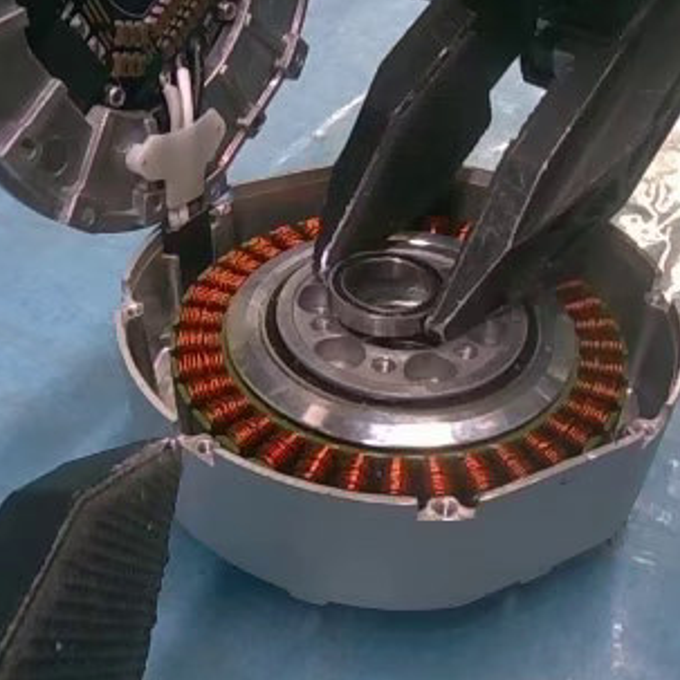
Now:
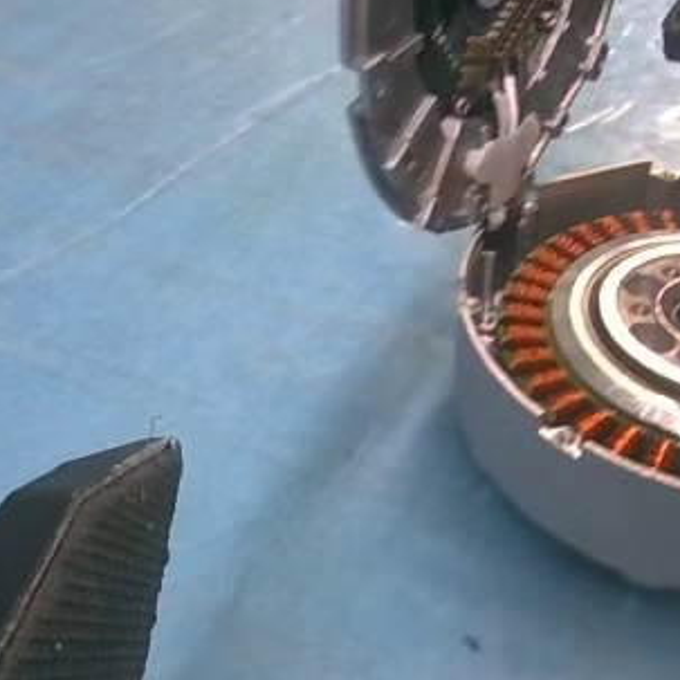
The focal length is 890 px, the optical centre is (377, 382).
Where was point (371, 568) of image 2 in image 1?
hidden
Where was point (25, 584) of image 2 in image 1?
on the gripper
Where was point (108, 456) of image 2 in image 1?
on the gripper
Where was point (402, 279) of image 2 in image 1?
hidden
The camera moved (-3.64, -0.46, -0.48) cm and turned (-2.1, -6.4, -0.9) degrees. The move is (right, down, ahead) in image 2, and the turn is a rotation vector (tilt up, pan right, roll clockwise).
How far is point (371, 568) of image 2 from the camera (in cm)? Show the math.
Same point in image 1: hidden, so can't triangulate
Depth ≈ 16.2 cm
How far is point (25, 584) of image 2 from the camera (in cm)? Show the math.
Same point in image 1: it moves with the camera, so can't triangulate
Depth ≈ 6.8 cm
